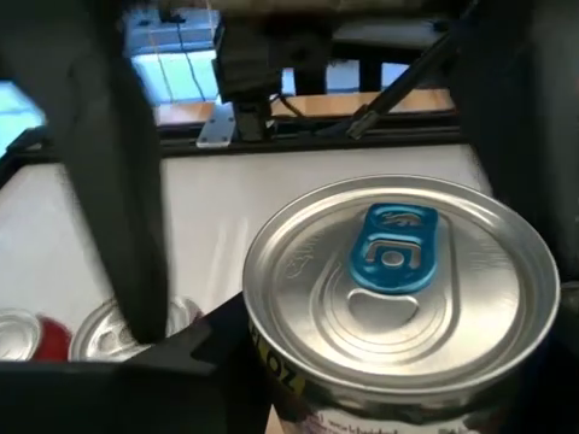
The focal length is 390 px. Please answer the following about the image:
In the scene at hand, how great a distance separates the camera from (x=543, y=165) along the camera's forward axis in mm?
90

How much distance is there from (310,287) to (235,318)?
0.63 inches

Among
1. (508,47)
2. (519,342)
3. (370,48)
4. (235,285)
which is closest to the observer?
(519,342)

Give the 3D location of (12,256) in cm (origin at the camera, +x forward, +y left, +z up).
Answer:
(48.3, 32.0, -4.6)

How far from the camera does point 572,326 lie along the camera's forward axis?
0.215 ft

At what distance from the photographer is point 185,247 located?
1.512ft

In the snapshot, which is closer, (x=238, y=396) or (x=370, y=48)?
(x=238, y=396)

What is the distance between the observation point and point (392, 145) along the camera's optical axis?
56.4 cm

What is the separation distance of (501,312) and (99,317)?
18.8cm

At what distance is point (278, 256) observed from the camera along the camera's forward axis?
0.259 feet

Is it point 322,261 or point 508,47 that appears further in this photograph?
point 508,47

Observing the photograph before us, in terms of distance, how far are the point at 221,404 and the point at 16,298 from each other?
18.41 inches

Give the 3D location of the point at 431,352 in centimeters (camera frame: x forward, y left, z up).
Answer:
(5.9, -2.2, -2.1)

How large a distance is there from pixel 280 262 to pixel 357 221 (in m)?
0.02

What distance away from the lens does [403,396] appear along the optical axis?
0.06m

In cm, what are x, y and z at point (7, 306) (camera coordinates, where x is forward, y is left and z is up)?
(42.9, 28.9, -9.3)

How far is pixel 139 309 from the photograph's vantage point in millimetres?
82

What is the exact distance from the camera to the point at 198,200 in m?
0.52

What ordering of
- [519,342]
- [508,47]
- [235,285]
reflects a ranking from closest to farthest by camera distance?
[519,342], [508,47], [235,285]

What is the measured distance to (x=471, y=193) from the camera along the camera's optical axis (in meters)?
0.08

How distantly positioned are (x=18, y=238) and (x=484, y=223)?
565mm

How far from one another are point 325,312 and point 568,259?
0.06 meters
